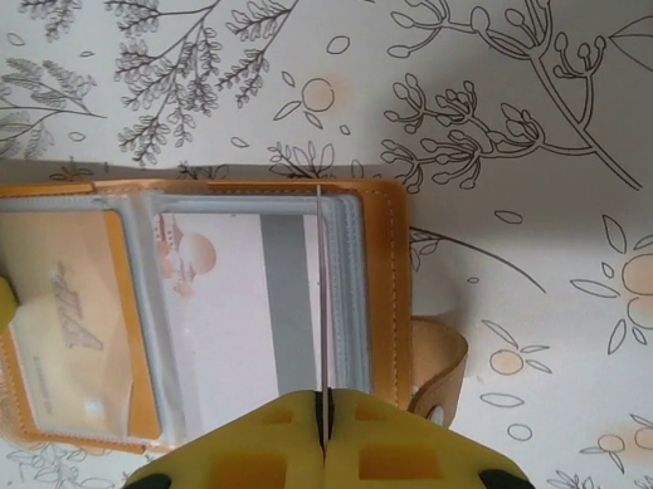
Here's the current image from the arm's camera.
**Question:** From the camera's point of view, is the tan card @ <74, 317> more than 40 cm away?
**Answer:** no

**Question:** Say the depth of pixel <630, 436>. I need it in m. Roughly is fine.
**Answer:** about 0.13 m

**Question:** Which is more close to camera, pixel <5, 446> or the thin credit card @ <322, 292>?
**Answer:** the thin credit card @ <322, 292>

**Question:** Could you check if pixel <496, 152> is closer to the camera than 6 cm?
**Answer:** no

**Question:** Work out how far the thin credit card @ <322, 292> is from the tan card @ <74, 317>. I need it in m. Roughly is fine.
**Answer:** about 0.10 m

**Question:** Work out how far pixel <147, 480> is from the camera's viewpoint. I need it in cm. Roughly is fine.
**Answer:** about 6 cm

